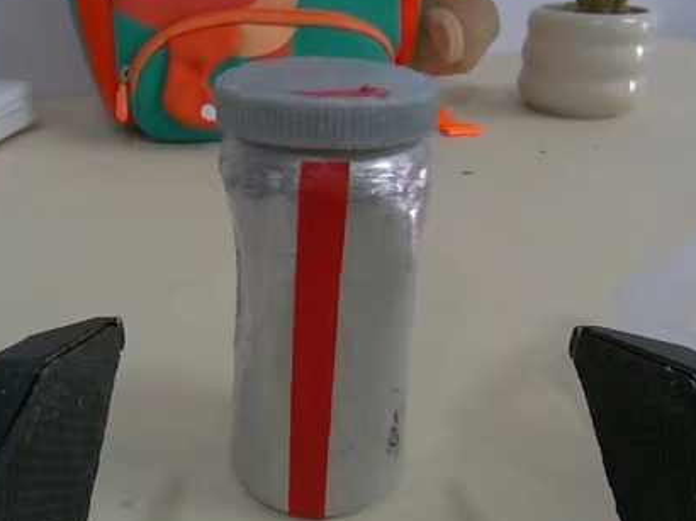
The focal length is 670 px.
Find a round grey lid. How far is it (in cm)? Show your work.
Pixel: (313, 104)
Endpoints: (218, 103), (437, 103)
Span in pixels = 437 - 218 = 219 px
Actual span ≈ 4.3 cm
Depth = focal length * actual span / span in pixels = 670 * 4.3 / 219 = 13.2 cm
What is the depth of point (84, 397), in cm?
8.6
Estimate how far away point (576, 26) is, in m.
0.48
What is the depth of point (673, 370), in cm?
7.6
